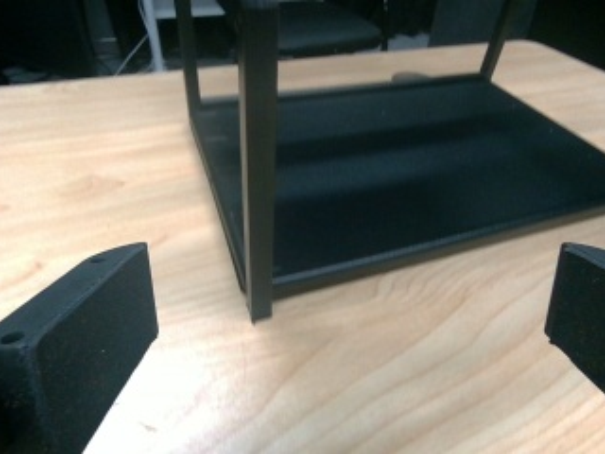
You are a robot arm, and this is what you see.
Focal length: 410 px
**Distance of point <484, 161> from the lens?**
~20.8 cm

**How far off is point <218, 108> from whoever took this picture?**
~23.8 cm

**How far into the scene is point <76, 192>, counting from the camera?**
~19.0 cm

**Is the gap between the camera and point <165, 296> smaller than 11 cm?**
nope

